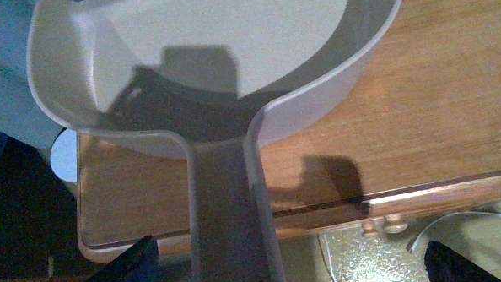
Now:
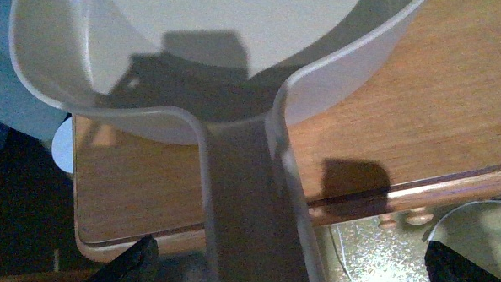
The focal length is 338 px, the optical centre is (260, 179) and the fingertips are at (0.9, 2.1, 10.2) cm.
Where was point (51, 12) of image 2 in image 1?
[62, 39]
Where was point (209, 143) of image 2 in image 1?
[196, 161]
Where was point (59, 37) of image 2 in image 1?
[69, 63]
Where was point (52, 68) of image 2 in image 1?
[62, 92]
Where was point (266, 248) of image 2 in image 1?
[237, 249]
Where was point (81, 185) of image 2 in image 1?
[84, 193]
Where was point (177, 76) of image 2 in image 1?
[172, 96]
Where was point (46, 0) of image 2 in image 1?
[59, 28]
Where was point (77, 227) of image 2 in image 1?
[79, 231]
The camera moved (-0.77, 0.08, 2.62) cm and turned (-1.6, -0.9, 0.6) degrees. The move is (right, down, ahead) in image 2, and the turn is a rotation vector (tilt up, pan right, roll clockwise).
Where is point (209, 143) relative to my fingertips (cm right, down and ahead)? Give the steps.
Match in image 1: (196, 161)
Lens distortion: small
With the camera's turn undone = (196, 161) rotated by (1.6, 0.9, -0.6) degrees = (201, 152)
Disparity in y = 152 - 143 = 9 px, too small to triangulate
Depth by eye ≈ 11.4 cm
Right of the camera = (x - centre x) * depth / focal length = (209 - 260) * 11.4 / 338 = -1.7 cm
Down from the camera = (y - centre y) * depth / focal length = (143 - 179) * 11.4 / 338 = -1.2 cm
Offset = (right, down, depth) - fingertips = (-1.7, -1.2, 11.4) - (0.9, 2.1, 10.2) = (-2.6, -3.3, 1.2) cm
Between the fingers? no
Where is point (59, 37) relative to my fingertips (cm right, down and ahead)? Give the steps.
Match in image 1: (69, 63)
Lens distortion: small
With the camera's turn undone = (69, 63) rotated by (1.6, 0.9, -0.6) degrees = (73, 55)
Disparity in y = 55 - 37 = 18 px
Pixels from centre = 55 - 179 = -124 px
Depth = (focal length * move down - pixels from centre * move ahead) / disparity = (338 * 0.08 - (-124) * 2.62) / 18 = (27.04 - (-324.88)) / 18 = 351.92 / 18 = 19.6 cm
Right of the camera ≈ -11.8 cm
Down from the camera ≈ -8.4 cm
Offset = (right, down, depth) - fingertips = (-11.8, -8.4, 19.6) - (0.9, 2.1, 10.2) = (-12.7, -10.5, 9.4) cm
Between the fingers? no
